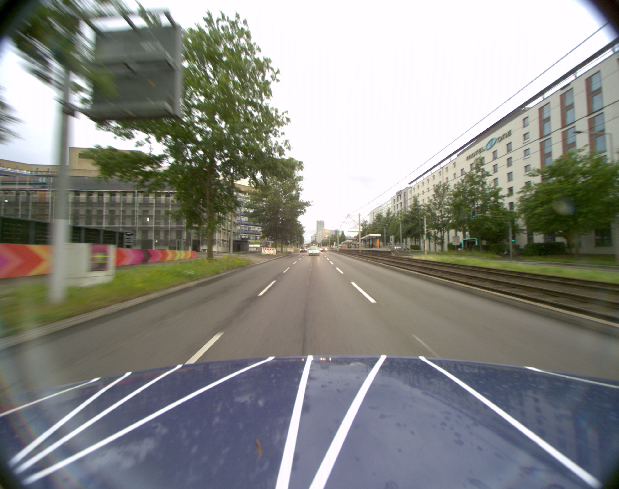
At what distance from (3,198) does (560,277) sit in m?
68.0

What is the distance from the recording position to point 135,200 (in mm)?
35778

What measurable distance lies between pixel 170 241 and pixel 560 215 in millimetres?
46146

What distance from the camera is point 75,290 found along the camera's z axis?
652 centimetres

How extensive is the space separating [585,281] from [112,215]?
170ft

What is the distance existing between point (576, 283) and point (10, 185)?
66878 millimetres

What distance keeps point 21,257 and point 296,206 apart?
97.2ft

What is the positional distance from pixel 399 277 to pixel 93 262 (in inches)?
465

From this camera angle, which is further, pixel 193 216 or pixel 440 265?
pixel 193 216

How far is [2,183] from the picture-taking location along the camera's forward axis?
113 ft

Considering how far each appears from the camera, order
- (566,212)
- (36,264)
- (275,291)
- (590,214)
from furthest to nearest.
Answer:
(566,212) > (590,214) > (36,264) > (275,291)

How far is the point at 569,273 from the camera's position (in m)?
10.5

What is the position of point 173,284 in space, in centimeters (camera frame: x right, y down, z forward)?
(-524, 141, 827)

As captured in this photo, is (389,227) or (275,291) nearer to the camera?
(275,291)

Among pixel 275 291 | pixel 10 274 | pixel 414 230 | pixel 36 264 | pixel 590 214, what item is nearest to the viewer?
pixel 275 291

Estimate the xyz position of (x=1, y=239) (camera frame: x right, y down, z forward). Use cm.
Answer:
(-1761, -42, 1237)

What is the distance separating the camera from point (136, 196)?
40691 mm

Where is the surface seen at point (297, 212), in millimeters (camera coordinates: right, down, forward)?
(-2353, -6266, 39661)

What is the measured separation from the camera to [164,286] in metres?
7.96

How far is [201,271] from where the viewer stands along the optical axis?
11.9 meters

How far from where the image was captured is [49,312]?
16.0 ft

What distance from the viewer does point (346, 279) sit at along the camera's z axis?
1015 centimetres

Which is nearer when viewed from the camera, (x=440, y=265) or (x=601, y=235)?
(x=440, y=265)
